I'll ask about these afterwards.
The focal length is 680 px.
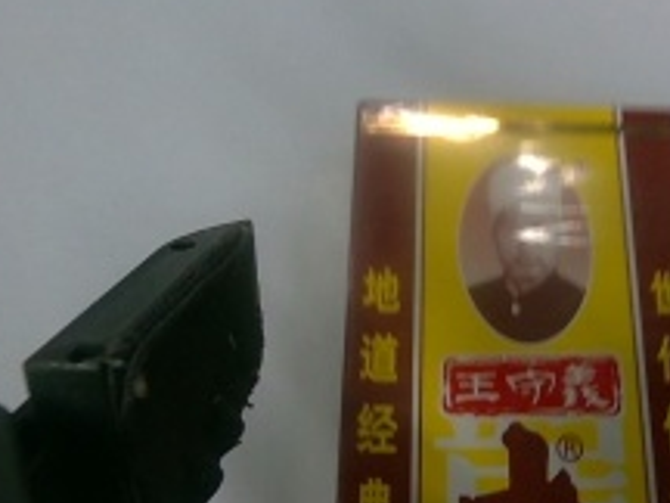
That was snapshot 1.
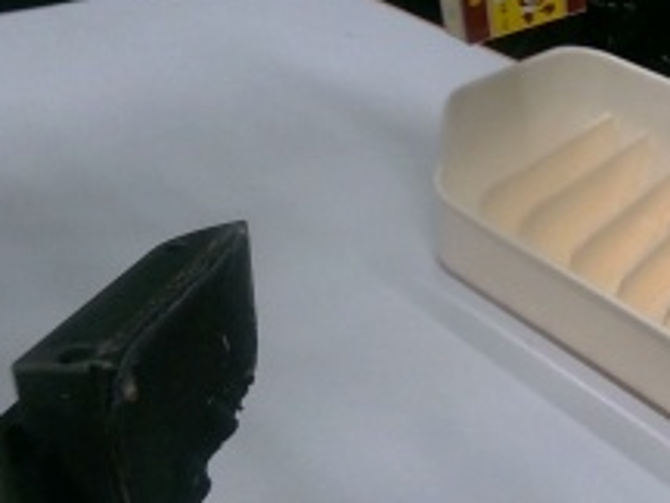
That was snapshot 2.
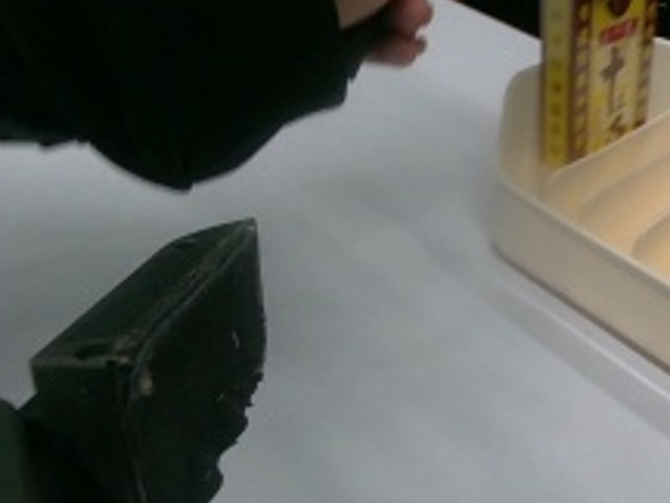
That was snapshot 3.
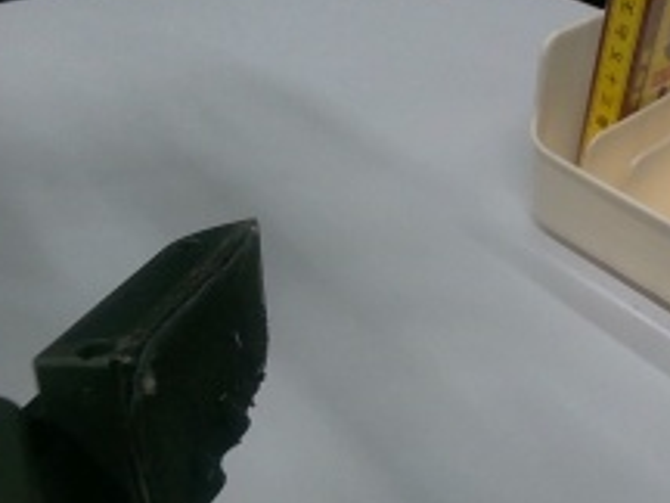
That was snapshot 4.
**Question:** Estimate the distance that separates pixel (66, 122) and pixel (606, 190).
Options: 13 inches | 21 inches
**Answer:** 13 inches

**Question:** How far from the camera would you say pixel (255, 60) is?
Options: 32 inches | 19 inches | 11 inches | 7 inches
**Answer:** 19 inches

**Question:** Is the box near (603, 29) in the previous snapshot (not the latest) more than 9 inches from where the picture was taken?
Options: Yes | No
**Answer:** Yes

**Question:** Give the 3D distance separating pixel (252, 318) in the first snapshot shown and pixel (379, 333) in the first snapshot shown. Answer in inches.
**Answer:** 1 inch

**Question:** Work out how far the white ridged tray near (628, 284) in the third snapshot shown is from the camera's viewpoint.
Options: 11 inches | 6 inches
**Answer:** 11 inches

